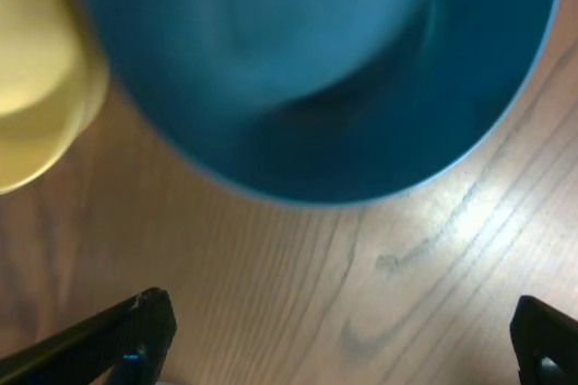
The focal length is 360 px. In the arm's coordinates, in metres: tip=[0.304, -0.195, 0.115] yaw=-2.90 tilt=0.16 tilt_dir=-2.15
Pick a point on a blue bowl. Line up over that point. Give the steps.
Blue bowl: at (339, 148)
Going straight down, the gripper lands at: (314, 183)
Offset right in the image ~ 0.013 m
Offset up in the image ~ 0.026 m
Image right, in the arm's axes = (cos(yaw), sin(yaw)) = (cos(-2.90), sin(-2.90)) = (-0.971, -0.239)
Image up, in the arm's axes = (-sin(yaw), cos(yaw)) = (0.239, -0.971)
Move = offset right * image right + offset up * image up = 0.013 * (-0.971, -0.239) + 0.026 * (0.239, -0.971) = (-0.006, -0.028) m
Goal = tip + move = (0.304, -0.195) + (-0.006, -0.028) = (0.298, -0.223) m
Distance to move = sqrt((-0.006)**2 + (-0.028)**2) = 0.029 m
Lined up before moving (within 0.02 m)? 0.029 >= 0.02, so no
